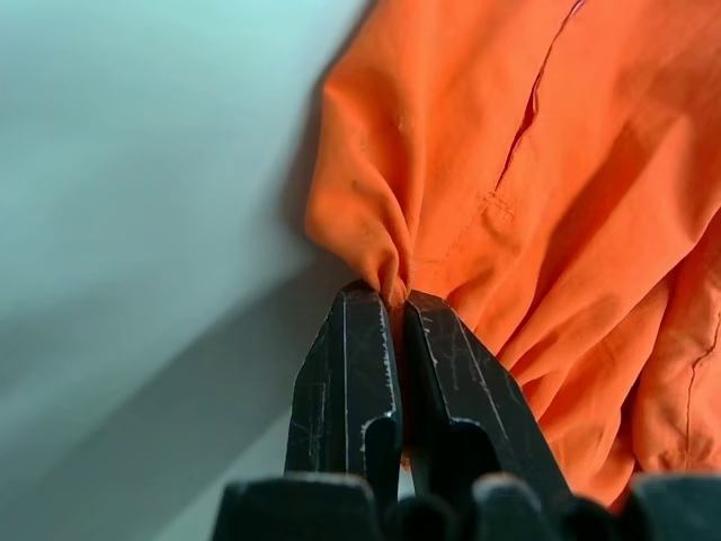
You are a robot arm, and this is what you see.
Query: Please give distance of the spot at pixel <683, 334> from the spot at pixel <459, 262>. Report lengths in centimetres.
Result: 8.8 cm
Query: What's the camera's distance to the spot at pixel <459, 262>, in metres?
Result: 0.102 m
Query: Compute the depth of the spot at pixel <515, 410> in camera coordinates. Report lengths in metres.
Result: 0.062 m
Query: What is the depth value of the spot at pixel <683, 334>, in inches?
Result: 5.4 in
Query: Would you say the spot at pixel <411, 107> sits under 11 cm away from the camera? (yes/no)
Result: Yes
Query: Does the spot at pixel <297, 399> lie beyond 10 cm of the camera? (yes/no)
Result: No
